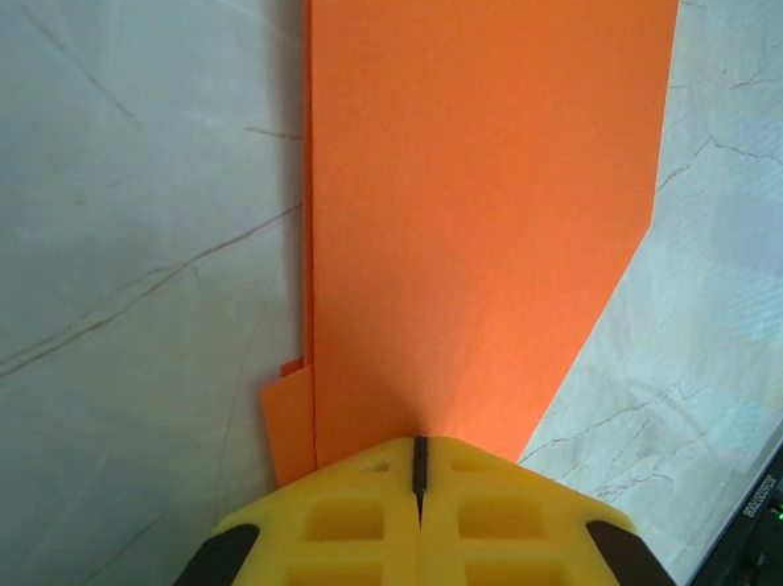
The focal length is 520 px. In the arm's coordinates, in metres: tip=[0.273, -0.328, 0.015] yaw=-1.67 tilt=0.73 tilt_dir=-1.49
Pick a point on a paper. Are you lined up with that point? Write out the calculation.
Paper: pixel (476, 189)
Going straight down, the gripper lands at: (410, 460)
Error right in the picture ≈ 0.012 m
Error up in the picture ≈ 0.048 m
Picture right, in the arm's axes = (cos(yaw), sin(yaw)) = (cos(-1.67), sin(-1.67)) = (-0.099, -0.995)
Picture up, in the arm's axes = (-sin(yaw), cos(yaw)) = (0.995, -0.099)
Move = error right × picture right + error up × picture up = 0.012 × (-0.099, -0.995) + 0.048 × (0.995, -0.099) = (0.047, -0.017) m
Goal = tip + move = (0.273, -0.328) + (0.047, -0.017) = (0.320, -0.345) m
Distance to move = √(0.047² + (-0.017)²) = 0.050 m
Lined up (within 0.02 m)? 0.050 ≥ 0.02, so no
